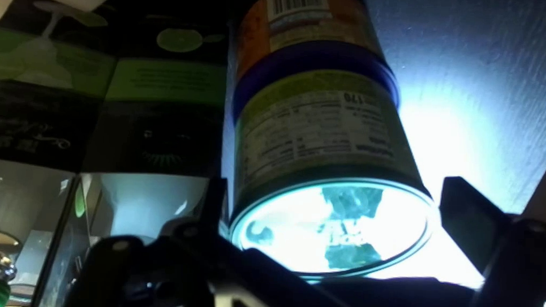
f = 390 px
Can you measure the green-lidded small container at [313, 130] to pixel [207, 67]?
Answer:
Approx. 8.9cm.
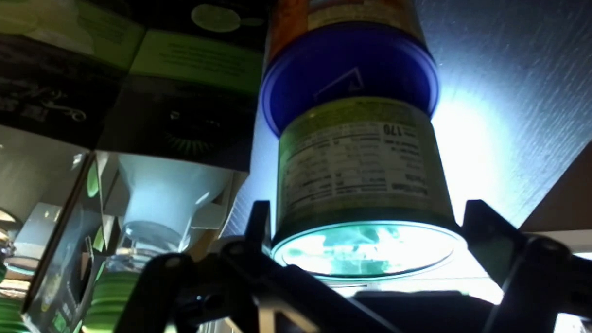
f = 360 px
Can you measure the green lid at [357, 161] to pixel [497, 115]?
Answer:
Approx. 18.4cm.
